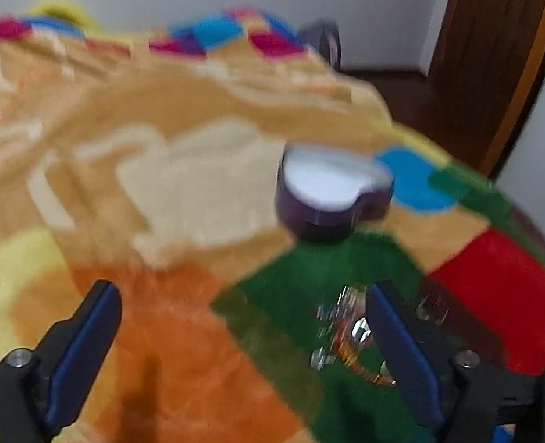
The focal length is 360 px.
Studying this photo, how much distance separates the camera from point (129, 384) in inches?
5.57

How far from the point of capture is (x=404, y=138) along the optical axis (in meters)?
0.40

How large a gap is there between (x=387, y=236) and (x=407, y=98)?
1.89 m

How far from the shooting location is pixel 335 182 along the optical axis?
0.897 feet

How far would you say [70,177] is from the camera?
273mm

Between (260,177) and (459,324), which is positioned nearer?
(459,324)

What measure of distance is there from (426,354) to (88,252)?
19.4 centimetres

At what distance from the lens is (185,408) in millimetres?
142

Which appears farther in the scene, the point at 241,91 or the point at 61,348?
the point at 241,91

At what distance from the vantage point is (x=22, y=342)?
14.4 cm

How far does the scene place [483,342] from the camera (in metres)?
0.21

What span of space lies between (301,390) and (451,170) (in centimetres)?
30.9

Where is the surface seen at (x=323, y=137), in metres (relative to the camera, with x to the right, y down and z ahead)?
(0.056, -0.090, 0.377)

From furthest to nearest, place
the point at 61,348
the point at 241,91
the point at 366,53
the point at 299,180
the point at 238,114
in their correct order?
the point at 366,53 > the point at 241,91 > the point at 238,114 > the point at 299,180 > the point at 61,348

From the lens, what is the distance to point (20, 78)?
441mm

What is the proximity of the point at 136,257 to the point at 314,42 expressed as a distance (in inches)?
56.44

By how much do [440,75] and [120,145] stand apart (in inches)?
85.31

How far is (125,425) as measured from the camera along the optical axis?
129 millimetres

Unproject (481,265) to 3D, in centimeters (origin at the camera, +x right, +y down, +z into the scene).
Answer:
(17.0, 3.9, 25.5)

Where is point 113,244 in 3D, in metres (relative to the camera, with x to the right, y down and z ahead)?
(-0.103, 0.016, 0.216)

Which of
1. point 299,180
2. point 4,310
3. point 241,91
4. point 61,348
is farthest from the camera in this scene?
point 241,91

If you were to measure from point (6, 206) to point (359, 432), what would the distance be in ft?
1.03

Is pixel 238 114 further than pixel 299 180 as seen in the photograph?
Yes
